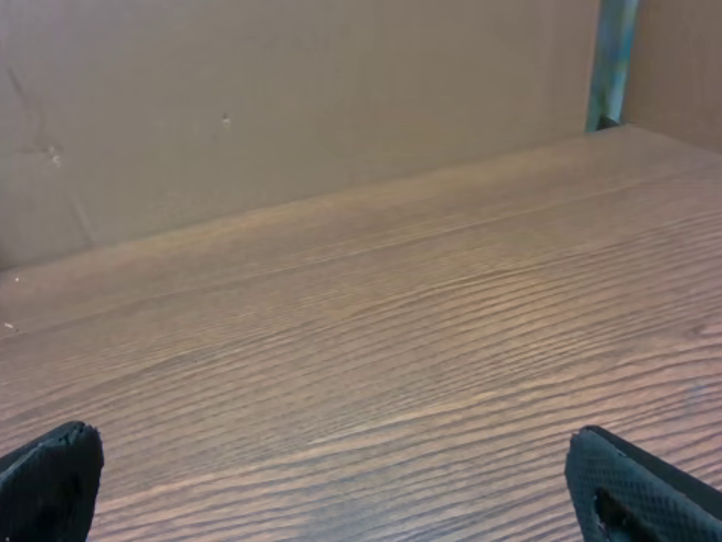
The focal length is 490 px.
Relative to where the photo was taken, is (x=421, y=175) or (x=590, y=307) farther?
(x=421, y=175)

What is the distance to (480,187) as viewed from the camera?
0.579 m

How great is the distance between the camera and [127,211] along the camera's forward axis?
569 mm

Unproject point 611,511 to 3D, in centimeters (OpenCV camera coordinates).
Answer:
(4.2, 4.0, 8.3)

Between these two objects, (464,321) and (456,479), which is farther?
(464,321)

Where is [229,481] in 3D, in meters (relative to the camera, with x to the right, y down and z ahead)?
(-0.077, 0.122, 0.280)

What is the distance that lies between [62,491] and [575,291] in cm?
38.2

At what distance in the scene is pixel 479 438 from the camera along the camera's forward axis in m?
0.286

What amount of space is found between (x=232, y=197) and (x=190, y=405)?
1.058 ft

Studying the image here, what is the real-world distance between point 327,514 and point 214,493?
0.224 feet

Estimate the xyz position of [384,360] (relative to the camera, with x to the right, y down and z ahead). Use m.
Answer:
(0.016, 0.064, 0.350)

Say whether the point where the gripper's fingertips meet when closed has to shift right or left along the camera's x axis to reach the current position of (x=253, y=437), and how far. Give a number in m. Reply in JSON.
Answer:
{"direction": "left", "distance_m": 0.063}

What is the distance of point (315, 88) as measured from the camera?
0.560 metres

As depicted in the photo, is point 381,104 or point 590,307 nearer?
point 590,307

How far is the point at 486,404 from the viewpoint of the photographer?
307 mm

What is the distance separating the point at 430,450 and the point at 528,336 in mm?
121

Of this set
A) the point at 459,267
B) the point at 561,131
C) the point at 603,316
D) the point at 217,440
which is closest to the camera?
the point at 217,440

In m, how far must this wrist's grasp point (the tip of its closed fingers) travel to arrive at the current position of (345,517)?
0.185

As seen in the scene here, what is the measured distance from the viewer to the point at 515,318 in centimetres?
37.2

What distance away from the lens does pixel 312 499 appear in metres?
0.264

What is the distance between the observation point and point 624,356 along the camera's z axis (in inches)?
12.88

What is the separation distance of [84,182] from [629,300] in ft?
1.829

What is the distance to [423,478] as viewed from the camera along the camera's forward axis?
0.269 meters

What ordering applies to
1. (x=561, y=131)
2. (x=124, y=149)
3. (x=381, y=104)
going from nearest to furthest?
(x=124, y=149) → (x=381, y=104) → (x=561, y=131)

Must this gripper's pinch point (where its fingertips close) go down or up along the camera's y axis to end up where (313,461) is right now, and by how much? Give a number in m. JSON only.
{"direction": "down", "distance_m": 0.077}

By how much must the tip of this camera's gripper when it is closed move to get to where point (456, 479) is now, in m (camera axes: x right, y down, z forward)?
(0.056, 0.078, 0.171)

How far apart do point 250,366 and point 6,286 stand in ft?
1.162
